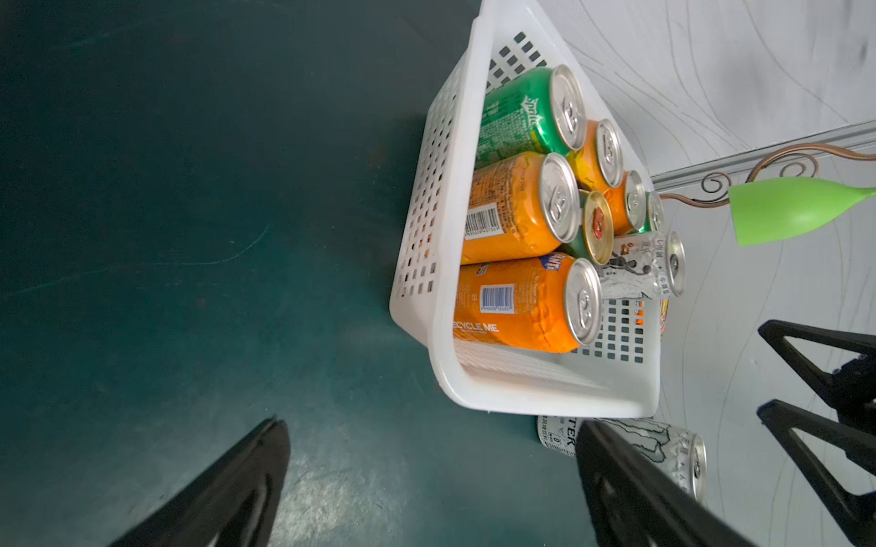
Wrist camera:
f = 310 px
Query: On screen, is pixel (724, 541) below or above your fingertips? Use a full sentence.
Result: In the picture, pixel (724, 541) is below the fingertips.
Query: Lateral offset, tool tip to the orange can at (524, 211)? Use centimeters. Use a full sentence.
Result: Lining my fingers up with the orange can at (524, 211) takes a sideways move of 5.4 centimeters to the right.
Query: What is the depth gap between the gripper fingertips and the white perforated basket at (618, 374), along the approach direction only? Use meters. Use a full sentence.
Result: In the gripper's forward direction, the gap from the tips to the white perforated basket at (618, 374) measures 0.201 meters.
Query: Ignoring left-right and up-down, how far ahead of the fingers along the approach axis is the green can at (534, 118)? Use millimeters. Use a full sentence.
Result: Moving straight along its axis, the tool tip reaches the level of the green can at (534, 118) after 157 millimeters.
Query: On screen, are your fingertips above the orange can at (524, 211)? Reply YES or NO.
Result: NO.
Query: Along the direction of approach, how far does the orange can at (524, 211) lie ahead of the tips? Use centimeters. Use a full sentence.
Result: The approach-axis offset between the TCP and the orange can at (524, 211) is 11.3 centimeters.
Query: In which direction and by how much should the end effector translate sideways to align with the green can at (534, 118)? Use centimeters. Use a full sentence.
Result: With respect to the gripper tips, the lateral displacement of the green can at (534, 118) is 6.6 centimeters to the right.
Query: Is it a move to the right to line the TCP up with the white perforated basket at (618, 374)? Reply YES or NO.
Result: YES
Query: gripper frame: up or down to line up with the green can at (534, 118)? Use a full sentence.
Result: For pointing at the green can at (534, 118), the required vertical shift in gripper coordinates is up.
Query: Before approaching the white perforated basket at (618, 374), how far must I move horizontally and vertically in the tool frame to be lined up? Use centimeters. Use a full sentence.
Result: To center the white perforated basket at (618, 374) on the tool axis, the gripper moves 21.6 centimeters to the right and 17.9 centimeters down.
